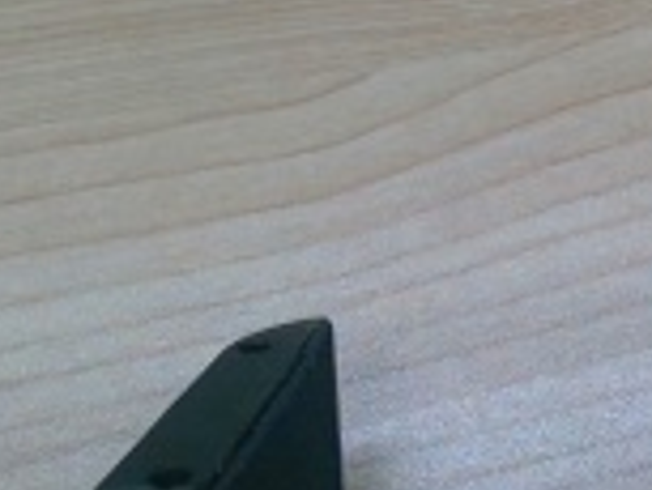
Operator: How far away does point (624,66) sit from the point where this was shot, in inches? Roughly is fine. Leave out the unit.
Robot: 6
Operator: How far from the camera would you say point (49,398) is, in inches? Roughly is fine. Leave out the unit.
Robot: 5
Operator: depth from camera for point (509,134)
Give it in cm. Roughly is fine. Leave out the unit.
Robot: 14
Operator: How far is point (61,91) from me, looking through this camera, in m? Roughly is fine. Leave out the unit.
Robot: 0.15
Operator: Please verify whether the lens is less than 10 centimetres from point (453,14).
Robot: no
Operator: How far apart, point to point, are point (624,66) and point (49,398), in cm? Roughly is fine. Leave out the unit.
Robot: 9
